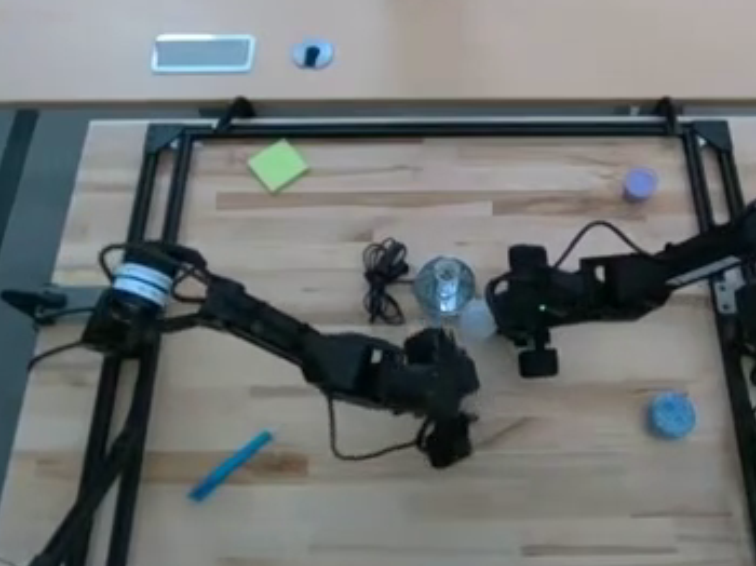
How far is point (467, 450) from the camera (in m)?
0.88
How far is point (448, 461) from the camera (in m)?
0.88
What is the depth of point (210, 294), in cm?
70.1
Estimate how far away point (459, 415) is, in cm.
92.1
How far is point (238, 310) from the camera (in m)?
0.71
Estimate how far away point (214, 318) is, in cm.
69.2
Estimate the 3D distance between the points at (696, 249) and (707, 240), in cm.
1.6
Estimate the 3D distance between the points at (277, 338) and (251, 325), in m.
0.04
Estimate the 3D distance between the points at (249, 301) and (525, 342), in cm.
42.6
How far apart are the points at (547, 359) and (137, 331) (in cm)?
55.6
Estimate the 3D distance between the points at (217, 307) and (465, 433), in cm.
38.0
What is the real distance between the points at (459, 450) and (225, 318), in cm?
35.9
